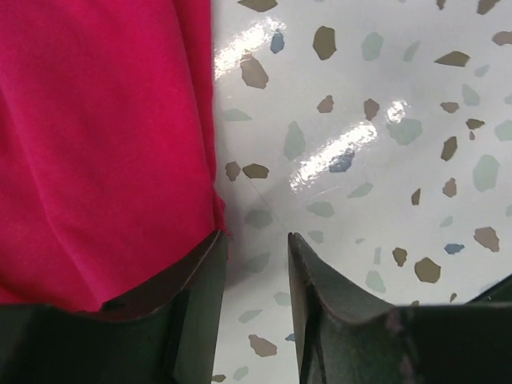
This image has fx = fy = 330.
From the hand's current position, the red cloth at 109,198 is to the left.
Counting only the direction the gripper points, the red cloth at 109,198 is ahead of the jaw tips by 0.7in.
